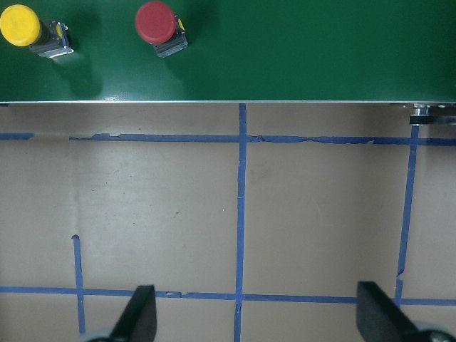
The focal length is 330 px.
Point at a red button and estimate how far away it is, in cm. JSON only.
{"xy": [155, 21], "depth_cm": 32.6}
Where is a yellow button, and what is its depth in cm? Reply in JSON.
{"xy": [19, 23], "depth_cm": 32.6}
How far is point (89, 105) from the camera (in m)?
0.469
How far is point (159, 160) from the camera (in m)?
0.477
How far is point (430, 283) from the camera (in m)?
0.490
